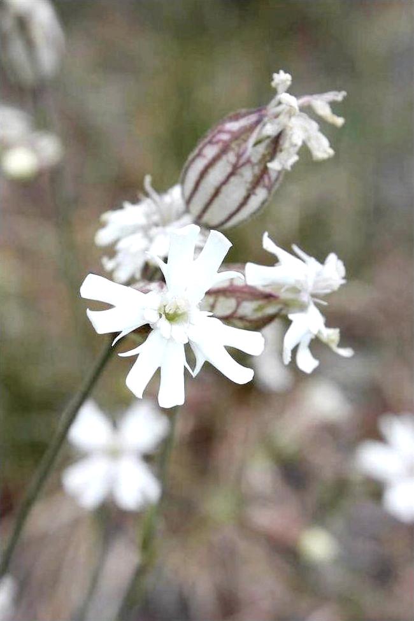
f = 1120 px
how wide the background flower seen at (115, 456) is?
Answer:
I'd put it at 22 mm.
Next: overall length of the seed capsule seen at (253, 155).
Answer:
Around 23 mm, longest side.
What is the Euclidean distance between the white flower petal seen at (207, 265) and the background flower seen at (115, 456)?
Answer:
95 mm
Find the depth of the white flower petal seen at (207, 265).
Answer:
Roughly 123 mm.
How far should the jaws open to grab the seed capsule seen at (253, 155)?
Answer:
Looks like 10 mm.
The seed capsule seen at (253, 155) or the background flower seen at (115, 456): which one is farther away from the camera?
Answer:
The background flower is deeper.
